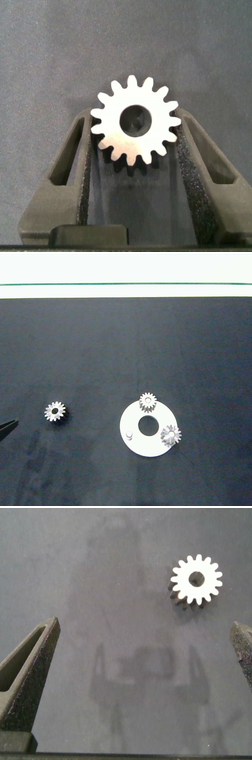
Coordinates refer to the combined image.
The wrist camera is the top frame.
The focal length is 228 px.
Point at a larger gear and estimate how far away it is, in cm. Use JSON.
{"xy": [118, 140], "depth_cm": 10.7}
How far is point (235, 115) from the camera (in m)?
0.128
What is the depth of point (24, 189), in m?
0.132
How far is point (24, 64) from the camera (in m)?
0.125
